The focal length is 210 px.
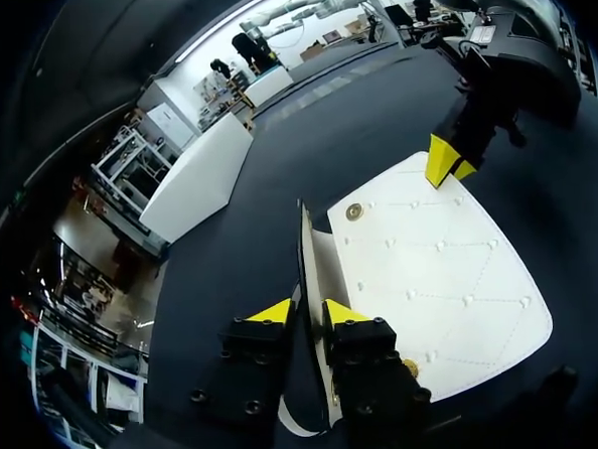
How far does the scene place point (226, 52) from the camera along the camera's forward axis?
365.5cm

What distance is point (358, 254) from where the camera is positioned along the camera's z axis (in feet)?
0.543

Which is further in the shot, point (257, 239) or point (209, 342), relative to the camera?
point (257, 239)

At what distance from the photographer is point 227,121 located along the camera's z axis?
0.653m

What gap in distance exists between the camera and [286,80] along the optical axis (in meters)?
1.260

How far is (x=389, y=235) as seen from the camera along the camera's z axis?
0.516ft

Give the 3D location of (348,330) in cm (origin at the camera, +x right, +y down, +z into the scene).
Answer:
(2.0, 4.3, 7.6)

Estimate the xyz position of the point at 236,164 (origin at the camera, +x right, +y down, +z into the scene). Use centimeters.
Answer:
(-19.0, -18.0, 60.5)

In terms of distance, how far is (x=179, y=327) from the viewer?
0.336 meters

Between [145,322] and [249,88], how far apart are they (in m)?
3.302

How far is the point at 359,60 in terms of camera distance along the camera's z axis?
0.832m

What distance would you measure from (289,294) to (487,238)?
21.6 centimetres

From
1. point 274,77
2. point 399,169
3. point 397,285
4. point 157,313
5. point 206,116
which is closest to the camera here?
point 397,285

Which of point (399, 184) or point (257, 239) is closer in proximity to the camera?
point (399, 184)

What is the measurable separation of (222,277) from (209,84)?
5439mm

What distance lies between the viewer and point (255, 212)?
411 mm

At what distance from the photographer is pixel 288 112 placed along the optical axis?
75.2cm

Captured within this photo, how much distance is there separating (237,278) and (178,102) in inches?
220.17

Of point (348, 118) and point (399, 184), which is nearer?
point (399, 184)

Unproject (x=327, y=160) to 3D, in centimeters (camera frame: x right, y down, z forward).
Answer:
(5.2, -11.8, 37.9)

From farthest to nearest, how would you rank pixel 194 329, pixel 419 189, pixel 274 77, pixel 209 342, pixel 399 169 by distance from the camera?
pixel 274 77
pixel 194 329
pixel 209 342
pixel 399 169
pixel 419 189

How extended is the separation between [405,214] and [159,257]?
13.203 feet

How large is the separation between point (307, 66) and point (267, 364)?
7.005 ft
